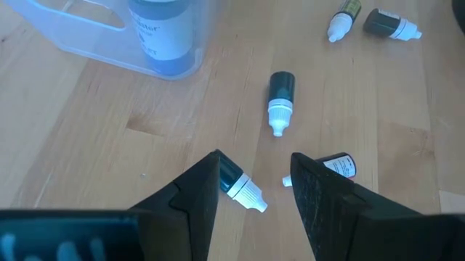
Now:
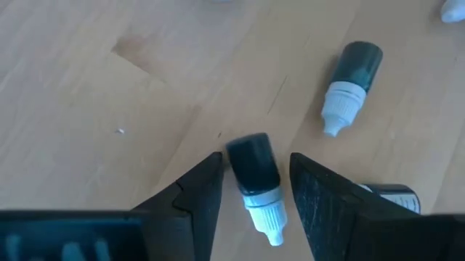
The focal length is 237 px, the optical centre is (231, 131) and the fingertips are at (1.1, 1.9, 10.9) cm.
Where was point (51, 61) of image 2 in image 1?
[92, 145]
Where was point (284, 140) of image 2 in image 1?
[251, 149]
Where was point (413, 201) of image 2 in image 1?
[348, 160]
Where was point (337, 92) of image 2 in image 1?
[273, 107]
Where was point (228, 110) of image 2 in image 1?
[208, 140]
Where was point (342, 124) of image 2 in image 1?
[283, 126]
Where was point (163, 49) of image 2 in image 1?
[156, 117]
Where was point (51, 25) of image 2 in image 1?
[88, 123]
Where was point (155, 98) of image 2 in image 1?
[159, 148]
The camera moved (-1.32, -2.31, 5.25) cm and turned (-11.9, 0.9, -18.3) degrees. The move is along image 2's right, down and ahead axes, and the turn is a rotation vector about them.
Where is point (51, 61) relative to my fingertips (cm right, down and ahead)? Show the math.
Match in image 1: (92, 145)
Lens distortion: small
Corrected for the turn = (92, 145) rotated by (11.9, -0.9, 18.3) degrees = (94, 49)
Parallax in x = 94 − 51 = 43 px
Pixels from centre = 94 − 231 = -137 px
Depth = (focal length × move right − pixels from centre × move ahead) / parallax = (237 × (-1.32) − (-137) × 5.25) / 43 = (-312.84 − (-719.25)) / 43 = 406.41 / 43 = 9.5 cm
Right of the camera = (x − centre x) × depth / focal length = (51 − 231) × 9.5 / 237 = -7.2 cm
Down from the camera = (y − centre y) × depth / focal length = (61 − 131) × 9.5 / 237 = -2.8 cm
Offset = (right, down, depth) − fingertips = (-7.2, -2.8, 9.5) − (1.1, 1.9, 10.9) = (-8.3, -4.7, -1.4) cm
Between the fingers? no
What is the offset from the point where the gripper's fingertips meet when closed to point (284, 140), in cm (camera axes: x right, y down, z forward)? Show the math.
Match in image 1: (251, 149)
Lens distortion: small
Corrected for the turn = (251, 149) rotated by (11.9, -0.9, 18.3) degrees = (249, 105)
Parallax in x = 249 − 284 = -35 px
Pixels from centre = 249 − 231 = 18 px
Depth = (focal length × move right − pixels from centre × move ahead) / parallax = (237 × (-1.32) − 18 × 5.25) / (-35) = (-312.84 − 94.5) / (-35) = -407.34 / (-35) = 11.6 cm
Right of the camera = (x − centre x) × depth / focal length = (284 − 231) × 11.6 / 237 = 2.6 cm
Down from the camera = (y − centre y) × depth / focal length = (140 − 131) × 11.6 / 237 = 0.4 cm
Offset = (right, down, depth) − fingertips = (2.6, 0.4, 11.6) − (1.1, 1.9, 10.9) = (1.5, -1.5, 0.7) cm
Between the fingers? maybe
